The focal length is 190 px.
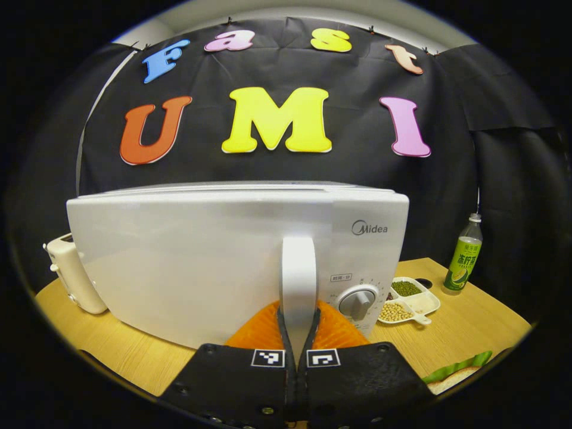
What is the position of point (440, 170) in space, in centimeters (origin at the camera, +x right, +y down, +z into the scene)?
(57.2, -19.1, 52.2)

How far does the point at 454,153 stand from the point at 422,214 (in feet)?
1.19

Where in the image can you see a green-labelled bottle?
(463, 262)

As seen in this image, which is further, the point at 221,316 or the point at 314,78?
the point at 314,78

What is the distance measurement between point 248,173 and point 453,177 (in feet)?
2.51

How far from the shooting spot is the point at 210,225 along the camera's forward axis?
0.410 ft

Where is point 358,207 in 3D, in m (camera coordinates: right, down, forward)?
(0.052, -0.006, 0.129)

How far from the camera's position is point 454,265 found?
10.49 inches

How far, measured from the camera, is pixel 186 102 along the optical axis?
0.48 meters

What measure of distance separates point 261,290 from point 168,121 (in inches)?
26.20

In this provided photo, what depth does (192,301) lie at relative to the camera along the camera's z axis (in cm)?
13.9

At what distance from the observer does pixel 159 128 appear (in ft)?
1.58

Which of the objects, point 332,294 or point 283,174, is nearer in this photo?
point 332,294

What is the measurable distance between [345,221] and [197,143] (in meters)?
0.56

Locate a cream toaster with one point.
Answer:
(70, 274)

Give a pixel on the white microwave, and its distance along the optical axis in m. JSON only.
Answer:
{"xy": [189, 256], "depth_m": 0.129}

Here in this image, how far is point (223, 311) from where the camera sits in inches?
5.59

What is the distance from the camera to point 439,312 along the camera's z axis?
0.737ft

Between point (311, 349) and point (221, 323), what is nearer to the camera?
point (311, 349)

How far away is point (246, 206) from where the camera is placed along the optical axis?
124mm
